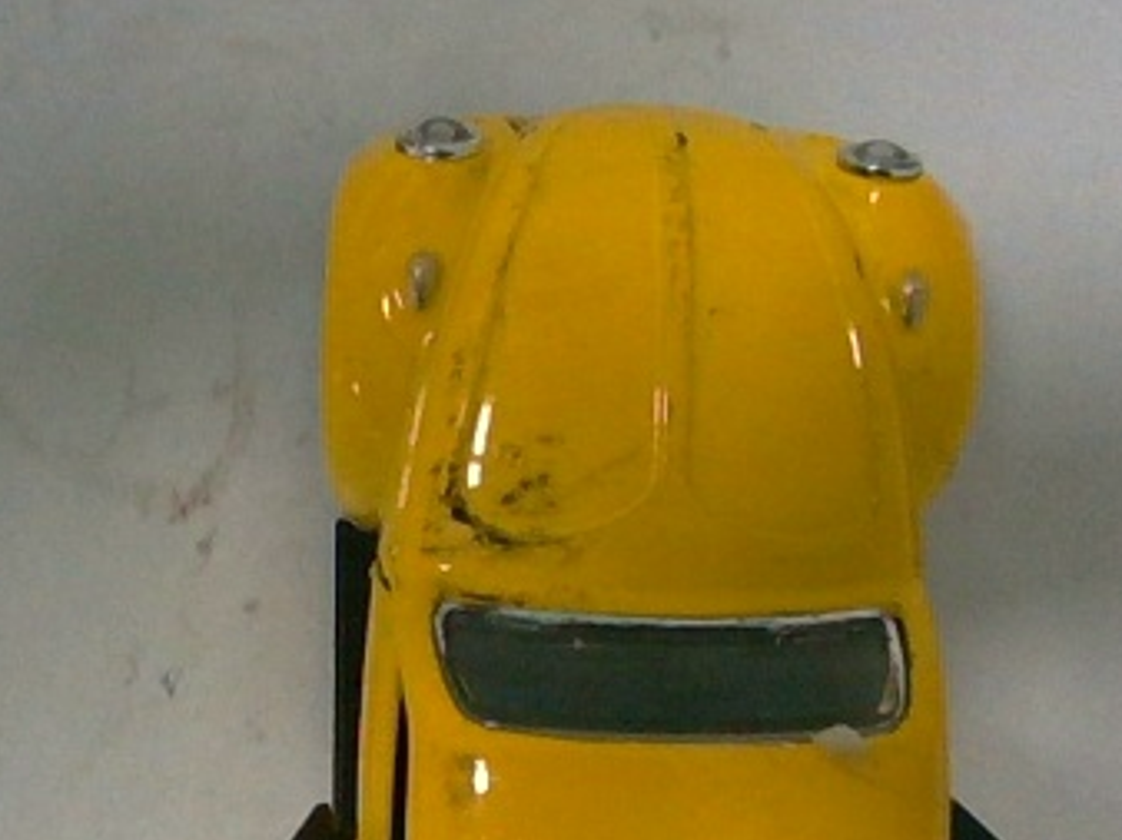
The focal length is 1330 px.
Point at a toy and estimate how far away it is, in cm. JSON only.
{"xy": [648, 356], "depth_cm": 8.4}
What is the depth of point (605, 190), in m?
0.087
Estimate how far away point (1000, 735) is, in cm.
12.3
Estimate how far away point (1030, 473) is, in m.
0.121
